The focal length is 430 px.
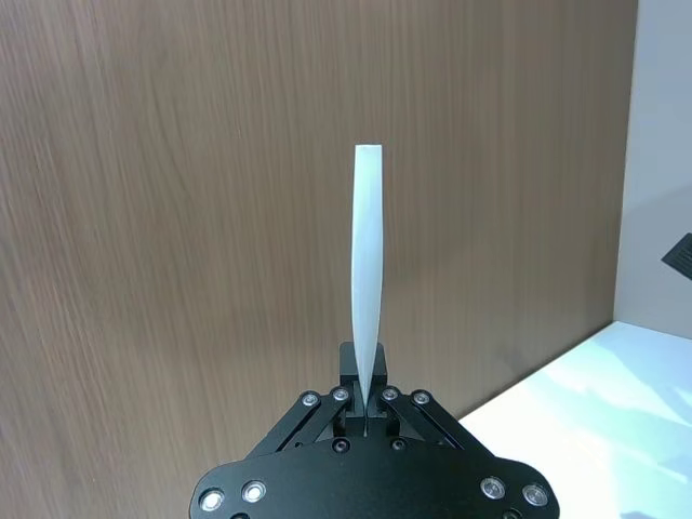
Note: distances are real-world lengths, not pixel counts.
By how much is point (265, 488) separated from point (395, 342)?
1.077 ft

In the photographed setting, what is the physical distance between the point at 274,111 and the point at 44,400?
0.235 meters

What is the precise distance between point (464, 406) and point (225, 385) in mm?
318

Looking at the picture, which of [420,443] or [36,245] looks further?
[36,245]

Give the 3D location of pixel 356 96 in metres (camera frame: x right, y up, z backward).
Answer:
(0.009, 0.132, -0.340)

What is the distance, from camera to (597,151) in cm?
58.2

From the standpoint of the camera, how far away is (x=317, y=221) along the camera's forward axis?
1.121 ft

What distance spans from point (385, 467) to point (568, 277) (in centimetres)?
59.0

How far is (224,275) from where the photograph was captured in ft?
0.998

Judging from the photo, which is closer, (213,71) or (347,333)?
(213,71)

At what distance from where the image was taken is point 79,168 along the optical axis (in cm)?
24.0

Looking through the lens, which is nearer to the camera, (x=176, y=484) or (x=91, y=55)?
(x=91, y=55)

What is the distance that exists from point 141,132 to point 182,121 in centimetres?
2.6

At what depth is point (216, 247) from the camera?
297 millimetres

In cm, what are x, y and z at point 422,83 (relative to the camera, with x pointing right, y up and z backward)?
(6.9, 15.9, -37.8)

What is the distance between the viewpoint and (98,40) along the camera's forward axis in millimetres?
234

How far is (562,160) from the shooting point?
0.534 m

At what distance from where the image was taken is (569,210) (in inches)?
22.41

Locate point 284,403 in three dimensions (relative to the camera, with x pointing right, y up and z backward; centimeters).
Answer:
(-5.0, -11.9, -35.7)

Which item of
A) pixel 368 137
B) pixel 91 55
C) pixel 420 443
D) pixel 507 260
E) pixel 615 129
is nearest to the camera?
pixel 420 443

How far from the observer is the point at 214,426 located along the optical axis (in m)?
0.322

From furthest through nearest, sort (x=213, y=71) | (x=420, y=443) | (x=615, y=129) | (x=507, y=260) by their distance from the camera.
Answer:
(x=615, y=129), (x=507, y=260), (x=213, y=71), (x=420, y=443)

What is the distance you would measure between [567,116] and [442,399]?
37.6 centimetres
